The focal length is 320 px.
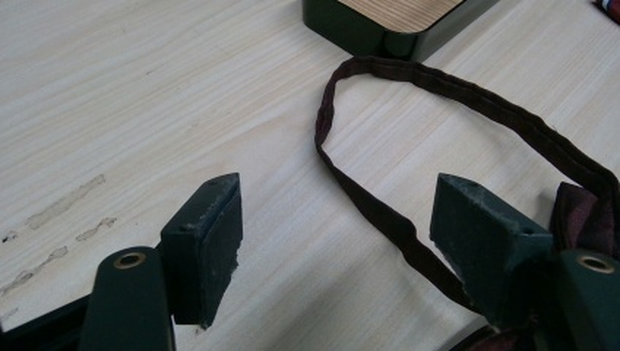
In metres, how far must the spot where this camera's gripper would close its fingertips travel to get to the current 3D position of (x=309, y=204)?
0.05

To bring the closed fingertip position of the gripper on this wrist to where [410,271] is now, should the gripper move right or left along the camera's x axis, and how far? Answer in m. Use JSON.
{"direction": "right", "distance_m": 0.035}

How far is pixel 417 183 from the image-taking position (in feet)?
0.54

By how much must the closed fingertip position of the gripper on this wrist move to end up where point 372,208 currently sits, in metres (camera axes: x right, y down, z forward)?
(0.020, 0.008, 0.038)

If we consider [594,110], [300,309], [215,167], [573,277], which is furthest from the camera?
[594,110]

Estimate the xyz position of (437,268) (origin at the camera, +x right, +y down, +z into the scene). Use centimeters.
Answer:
(5.5, 4.0, 13.7)

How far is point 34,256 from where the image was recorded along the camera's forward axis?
143 millimetres

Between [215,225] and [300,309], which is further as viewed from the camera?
[300,309]

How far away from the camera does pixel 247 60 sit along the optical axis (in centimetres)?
21.1

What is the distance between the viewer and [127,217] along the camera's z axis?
0.504 feet

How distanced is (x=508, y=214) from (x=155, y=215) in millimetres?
146

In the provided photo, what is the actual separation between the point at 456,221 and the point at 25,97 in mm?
248

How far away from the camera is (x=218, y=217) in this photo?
3.03 inches

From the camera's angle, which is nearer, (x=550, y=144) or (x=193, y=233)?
(x=193, y=233)

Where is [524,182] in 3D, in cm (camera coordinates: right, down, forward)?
(11.2, 0.3, 16.5)

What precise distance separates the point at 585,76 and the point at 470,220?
20.2 cm

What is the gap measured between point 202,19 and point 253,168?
13.9 cm

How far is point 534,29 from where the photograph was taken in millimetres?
231

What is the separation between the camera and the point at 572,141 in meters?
0.18

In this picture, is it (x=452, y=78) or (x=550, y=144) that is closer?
(x=550, y=144)

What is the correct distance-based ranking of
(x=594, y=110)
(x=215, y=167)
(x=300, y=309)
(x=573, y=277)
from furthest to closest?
(x=594, y=110) > (x=215, y=167) > (x=300, y=309) > (x=573, y=277)

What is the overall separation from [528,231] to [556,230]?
0.11 m

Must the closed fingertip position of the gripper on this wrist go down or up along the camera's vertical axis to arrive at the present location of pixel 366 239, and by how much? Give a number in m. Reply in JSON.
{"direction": "down", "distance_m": 0.022}

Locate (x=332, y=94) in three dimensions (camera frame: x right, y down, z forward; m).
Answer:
(0.014, -0.049, 0.192)

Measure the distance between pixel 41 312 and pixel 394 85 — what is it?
21.2cm

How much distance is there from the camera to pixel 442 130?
0.18m

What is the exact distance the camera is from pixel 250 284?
0.452 ft
